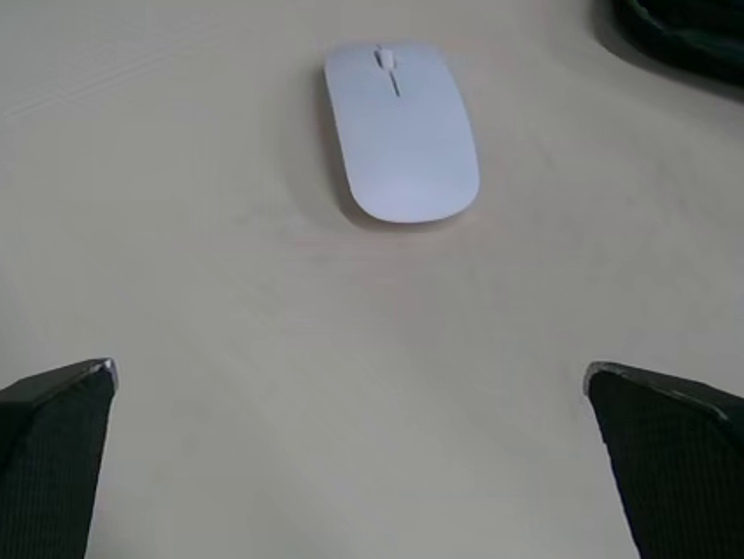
1. Quick check: width of the white mouse at pixel (408, 144) in cm? Format: JSON
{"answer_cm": 5.5}
